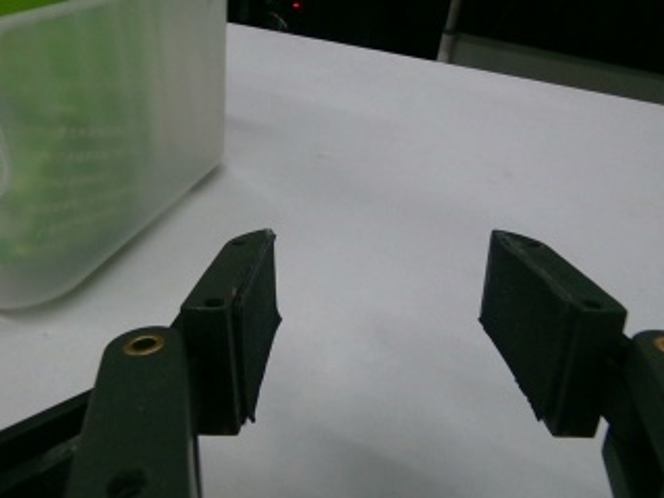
distance between the surface at (577, 185) and the surface at (405, 44) (cm): 152
the surface at (405, 44) compared to the surface at (648, 243), nearer: surface at (648, 243)
3D dist the surface at (428, 121) to the surface at (648, 243) (cm): 15
nearer of the surface at (577, 185) and the surface at (28, 445): surface at (28, 445)
closer to camera (the surface at (330, 104) vs the surface at (71, 353)): surface at (71, 353)
